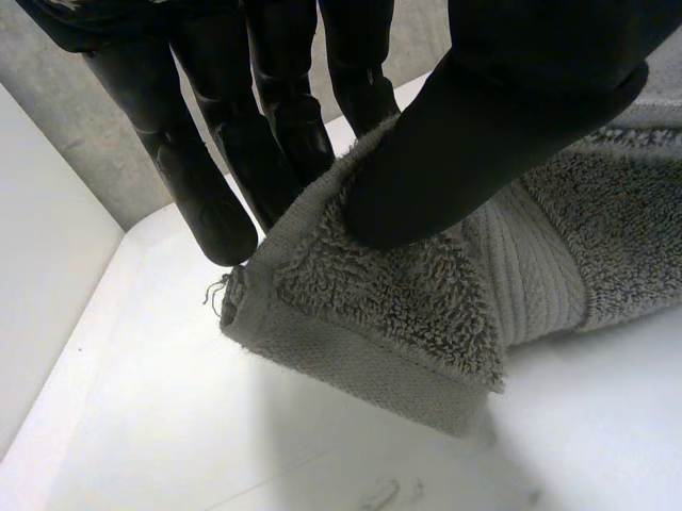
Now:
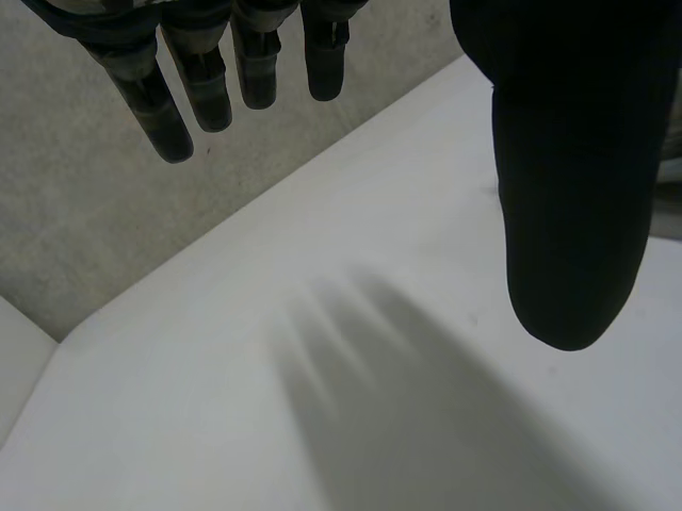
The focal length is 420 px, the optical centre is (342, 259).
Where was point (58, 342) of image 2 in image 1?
[124, 231]
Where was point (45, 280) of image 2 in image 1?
[119, 168]
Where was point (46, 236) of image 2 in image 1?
[125, 124]
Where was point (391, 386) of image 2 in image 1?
hidden
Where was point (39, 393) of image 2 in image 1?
[112, 273]
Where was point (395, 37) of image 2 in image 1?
out of view
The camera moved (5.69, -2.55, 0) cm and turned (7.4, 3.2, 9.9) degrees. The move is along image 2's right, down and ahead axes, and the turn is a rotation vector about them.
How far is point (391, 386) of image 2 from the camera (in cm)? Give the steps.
Same point in image 1: hidden, so can't triangulate
Estimated depth ≈ 20.0 cm
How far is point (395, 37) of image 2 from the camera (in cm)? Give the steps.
Same point in image 1: out of view, so can't triangulate
Estimated depth ≈ 67.3 cm
